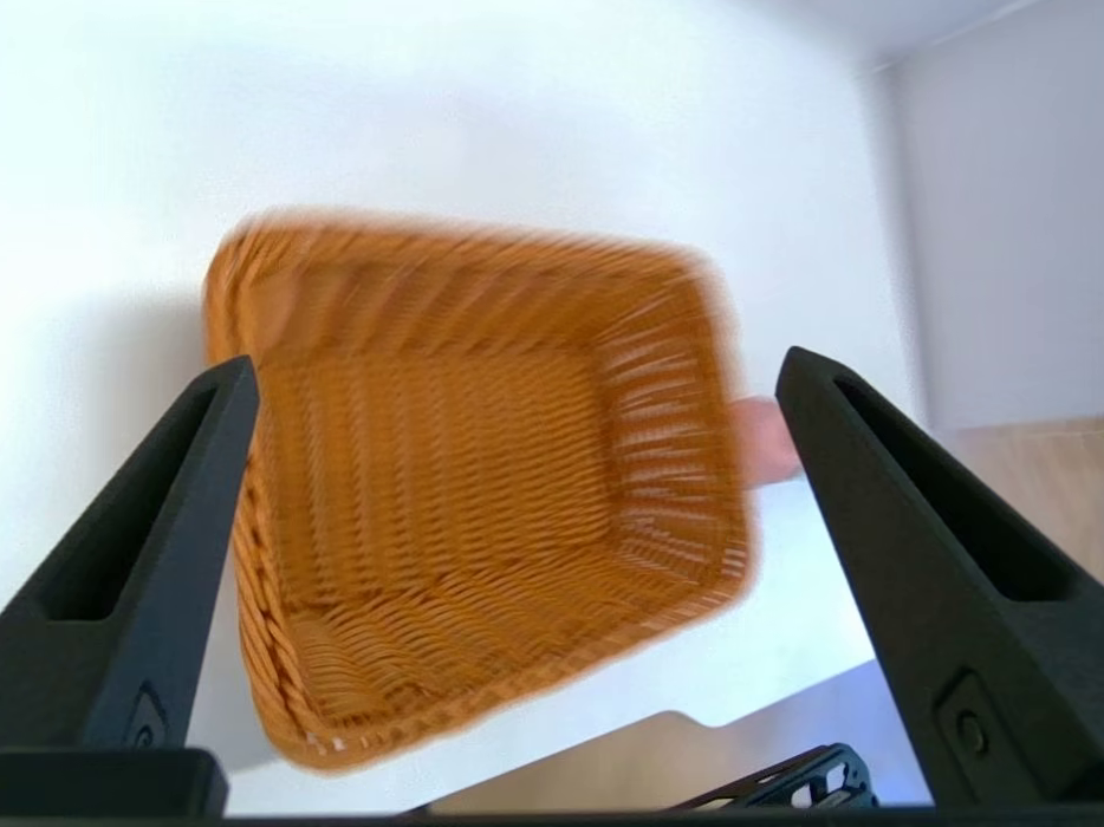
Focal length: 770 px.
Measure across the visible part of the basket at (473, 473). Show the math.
Actual size ≈ 20.4 cm
Opposite edges: (455, 227), (513, 703)
Size in the image = √((513 − 455)² + (703 − 227)²) = 480 px
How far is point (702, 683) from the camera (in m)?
0.53
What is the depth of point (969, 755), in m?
0.08
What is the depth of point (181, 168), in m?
0.36
